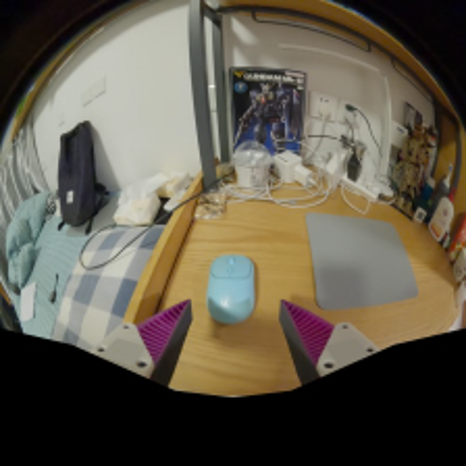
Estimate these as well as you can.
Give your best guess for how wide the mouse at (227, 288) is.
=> 62mm.
